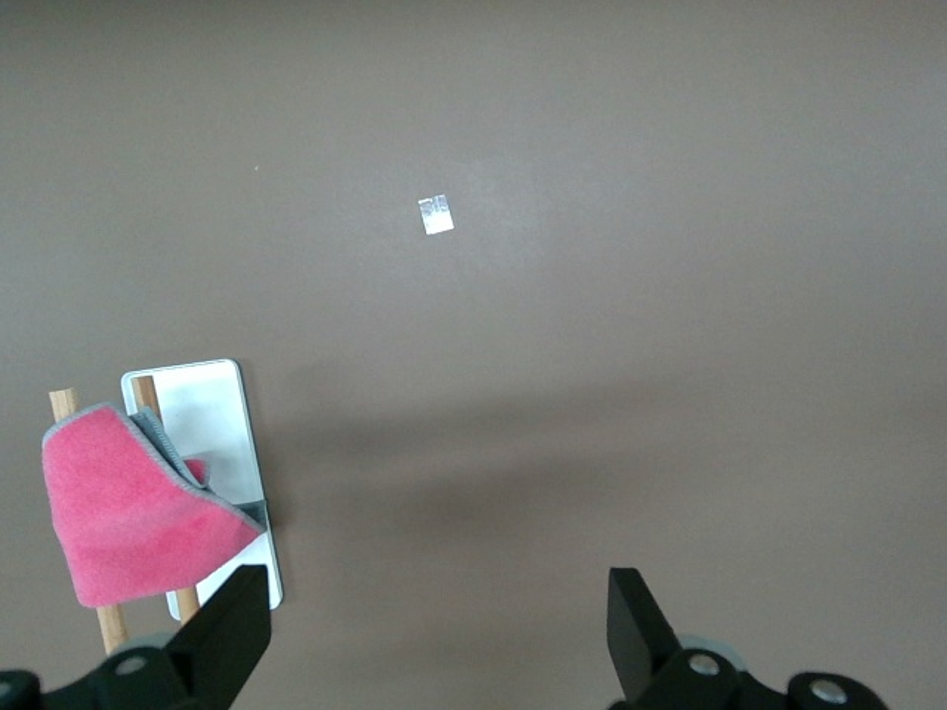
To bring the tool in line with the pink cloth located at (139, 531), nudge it left.
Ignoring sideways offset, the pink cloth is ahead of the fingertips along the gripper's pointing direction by 9.2 inches.
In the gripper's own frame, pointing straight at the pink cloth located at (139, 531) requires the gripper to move down.
